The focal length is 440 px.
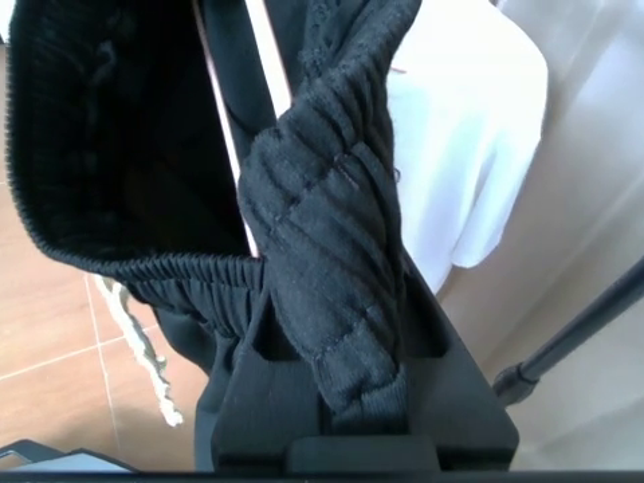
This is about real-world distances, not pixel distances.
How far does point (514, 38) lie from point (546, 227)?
0.948 ft

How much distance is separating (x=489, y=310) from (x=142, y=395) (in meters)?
0.97

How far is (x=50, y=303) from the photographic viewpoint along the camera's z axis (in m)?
1.36

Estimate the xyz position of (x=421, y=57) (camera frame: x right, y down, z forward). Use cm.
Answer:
(12.6, -23.3, 54.7)

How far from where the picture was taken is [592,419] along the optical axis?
0.74m

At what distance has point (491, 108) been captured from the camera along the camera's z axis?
0.58m

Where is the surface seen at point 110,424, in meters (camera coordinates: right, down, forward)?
(-0.590, 0.512, 1.167)

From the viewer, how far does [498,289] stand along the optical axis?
0.82m

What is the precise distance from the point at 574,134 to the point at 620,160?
0.08 m

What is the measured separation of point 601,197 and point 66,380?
1371mm

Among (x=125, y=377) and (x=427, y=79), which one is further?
(x=125, y=377)

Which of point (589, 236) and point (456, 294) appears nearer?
point (589, 236)

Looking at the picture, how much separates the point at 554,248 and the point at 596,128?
0.19 metres

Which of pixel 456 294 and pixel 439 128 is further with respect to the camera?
pixel 456 294

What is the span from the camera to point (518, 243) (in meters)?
0.75

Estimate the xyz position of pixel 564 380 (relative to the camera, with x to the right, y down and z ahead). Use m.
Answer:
(0.423, 0.243, 0.765)

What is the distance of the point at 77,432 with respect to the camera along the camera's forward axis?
114.1 cm

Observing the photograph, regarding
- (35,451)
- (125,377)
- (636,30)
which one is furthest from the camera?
(125,377)

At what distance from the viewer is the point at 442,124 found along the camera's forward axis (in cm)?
58.6

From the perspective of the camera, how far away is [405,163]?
65.5 cm

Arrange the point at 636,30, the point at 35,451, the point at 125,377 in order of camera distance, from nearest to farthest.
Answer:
1. the point at 636,30
2. the point at 35,451
3. the point at 125,377

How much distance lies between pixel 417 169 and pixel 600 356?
40.6 centimetres

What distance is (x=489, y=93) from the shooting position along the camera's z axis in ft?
1.85
